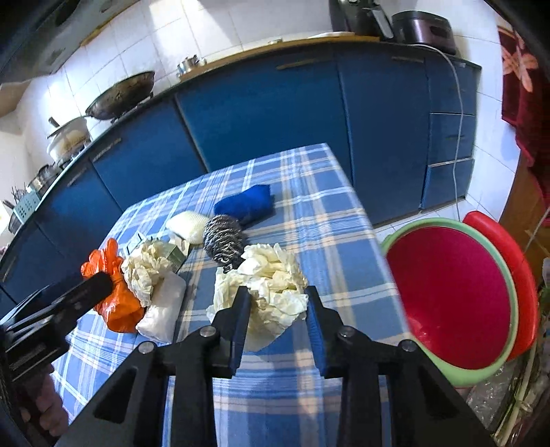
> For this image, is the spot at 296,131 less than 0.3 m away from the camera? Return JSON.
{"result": false}
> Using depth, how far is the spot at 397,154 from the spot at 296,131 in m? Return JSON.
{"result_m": 0.405}
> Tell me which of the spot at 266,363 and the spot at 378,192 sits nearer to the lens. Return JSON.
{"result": "spot at 266,363"}
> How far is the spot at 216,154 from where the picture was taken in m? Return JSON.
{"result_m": 0.580}
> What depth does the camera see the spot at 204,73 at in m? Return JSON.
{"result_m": 0.398}
